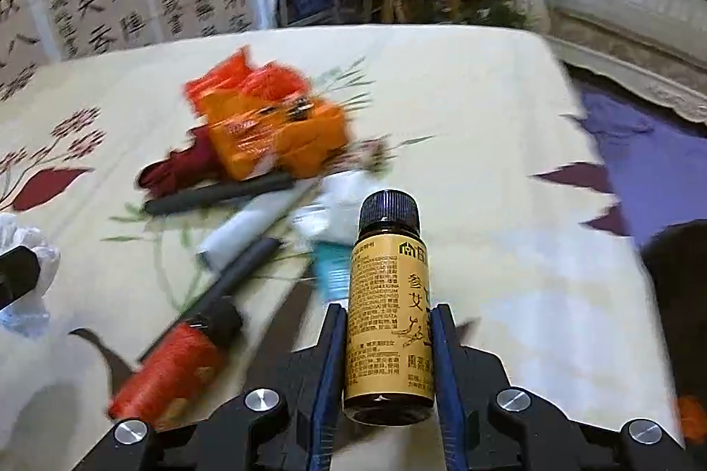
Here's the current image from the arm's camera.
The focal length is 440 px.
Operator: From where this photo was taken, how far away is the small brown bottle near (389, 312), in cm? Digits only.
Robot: 10.8
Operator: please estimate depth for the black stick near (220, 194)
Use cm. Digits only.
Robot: 22.9
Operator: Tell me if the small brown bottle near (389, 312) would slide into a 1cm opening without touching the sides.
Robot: Nope
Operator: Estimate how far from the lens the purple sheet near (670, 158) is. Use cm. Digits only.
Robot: 124.2
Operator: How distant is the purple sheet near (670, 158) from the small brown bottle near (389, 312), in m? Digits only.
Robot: 1.492
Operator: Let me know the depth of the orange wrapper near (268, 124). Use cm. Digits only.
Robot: 22.5
